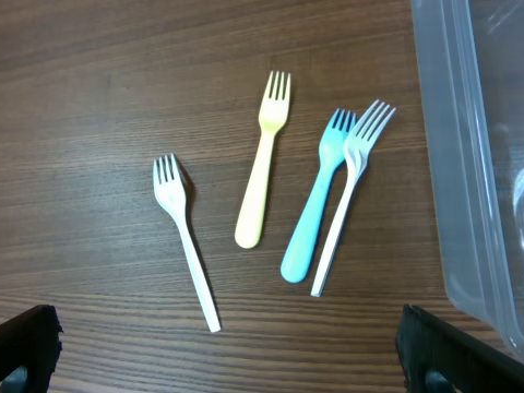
Input: If detections are sorted by top-left-origin y in ascending order, which comes first, the thin white fork @ (x=169, y=192) or the yellow plastic fork @ (x=276, y=97)?
Output: the yellow plastic fork
Input: To set a cup down as far from the thin white fork @ (x=169, y=192) as possible, which side of the image should it go on, left or right?
Output: right
Input: If someone at the camera is told to take the rightmost of the two, which do they pick, the thin white fork @ (x=169, y=192) or the yellow plastic fork @ (x=276, y=97)?
Output: the yellow plastic fork
